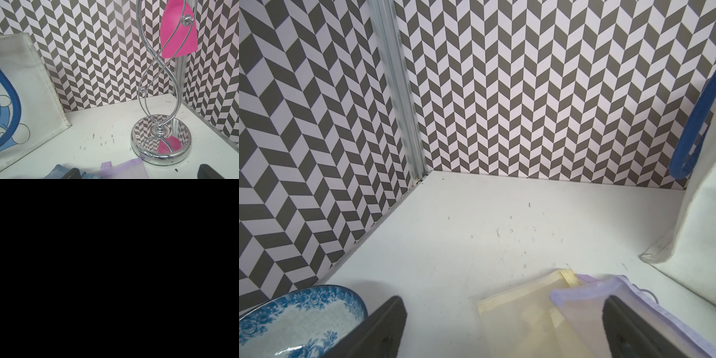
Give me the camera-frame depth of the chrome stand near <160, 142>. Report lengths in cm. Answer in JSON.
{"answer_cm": 26.8}
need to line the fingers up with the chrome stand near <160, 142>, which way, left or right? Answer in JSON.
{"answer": "right"}
